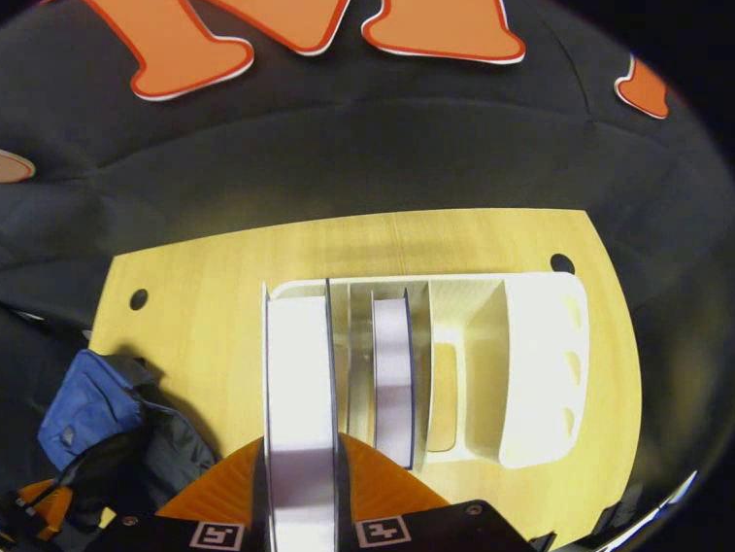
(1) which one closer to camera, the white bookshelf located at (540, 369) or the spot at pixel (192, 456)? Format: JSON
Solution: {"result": "white bookshelf located at (540, 369)"}
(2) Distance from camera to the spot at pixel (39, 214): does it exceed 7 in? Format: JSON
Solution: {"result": true}
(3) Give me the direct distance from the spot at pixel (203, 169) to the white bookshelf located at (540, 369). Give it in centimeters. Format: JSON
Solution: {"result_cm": 49.8}
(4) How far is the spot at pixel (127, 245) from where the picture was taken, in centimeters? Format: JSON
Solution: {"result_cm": 56.9}
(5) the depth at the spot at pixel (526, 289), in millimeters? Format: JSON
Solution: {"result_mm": 315}
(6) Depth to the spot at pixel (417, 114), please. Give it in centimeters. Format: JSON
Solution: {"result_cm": 31.0}
